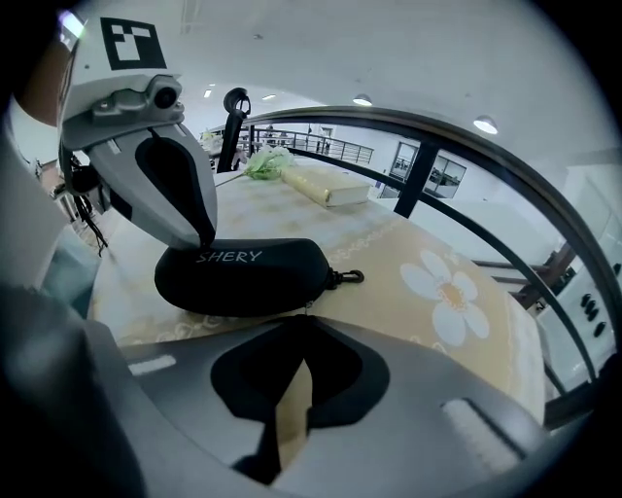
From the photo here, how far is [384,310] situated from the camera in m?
0.135

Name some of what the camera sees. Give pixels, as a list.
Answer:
- black oval fabric glasses case (252,274)

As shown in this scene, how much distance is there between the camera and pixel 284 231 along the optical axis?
0.716 ft

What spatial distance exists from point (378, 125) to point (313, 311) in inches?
22.93

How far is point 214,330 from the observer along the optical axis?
9.9 centimetres

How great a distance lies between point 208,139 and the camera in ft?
3.559

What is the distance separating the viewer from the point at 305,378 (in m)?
0.087

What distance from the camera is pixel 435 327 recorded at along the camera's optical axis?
0.120 metres

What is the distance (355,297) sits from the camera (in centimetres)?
14.6

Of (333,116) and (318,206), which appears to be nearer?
(318,206)

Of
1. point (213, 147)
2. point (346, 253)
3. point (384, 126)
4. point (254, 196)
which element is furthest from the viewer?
point (213, 147)

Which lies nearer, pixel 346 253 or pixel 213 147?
pixel 346 253

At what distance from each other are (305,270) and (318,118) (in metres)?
0.736

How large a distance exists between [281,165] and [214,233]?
1.255 ft

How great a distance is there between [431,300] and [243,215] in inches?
12.21

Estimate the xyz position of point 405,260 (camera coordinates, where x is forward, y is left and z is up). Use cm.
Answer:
(20.3, -14.9, -2.4)

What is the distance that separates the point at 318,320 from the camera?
0.328 ft

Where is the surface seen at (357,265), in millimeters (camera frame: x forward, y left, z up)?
(183, -61, -26)
